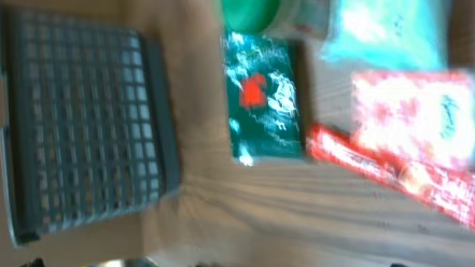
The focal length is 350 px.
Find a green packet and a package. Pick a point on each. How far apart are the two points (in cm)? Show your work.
Green packet: at (257, 56), depth: about 35.6 cm
Package: at (425, 114), depth: about 19.6 cm
Offset across the image: about 10.7 cm
Depth offset = 35.6 - 19.6 = 16.0 cm
Straight-line distance = sqrt(offset across the image^2 + depth offset^2) = sqrt(10.7^2 + 16.0^2) = 19.2 cm
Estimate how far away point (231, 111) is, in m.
0.43
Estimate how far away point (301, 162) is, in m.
0.33
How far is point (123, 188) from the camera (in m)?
0.59
